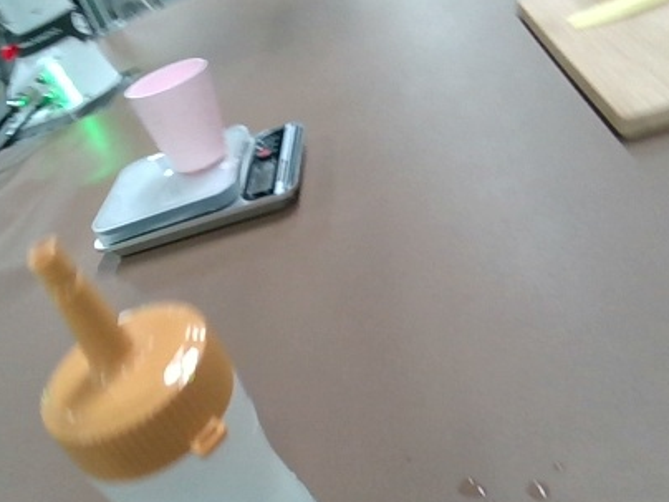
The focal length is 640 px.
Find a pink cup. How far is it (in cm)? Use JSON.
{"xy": [174, 98], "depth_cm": 54.7}
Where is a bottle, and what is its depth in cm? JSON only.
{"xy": [148, 405], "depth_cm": 16.0}
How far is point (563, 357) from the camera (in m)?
0.321
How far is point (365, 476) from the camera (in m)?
0.313
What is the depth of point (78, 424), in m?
0.164
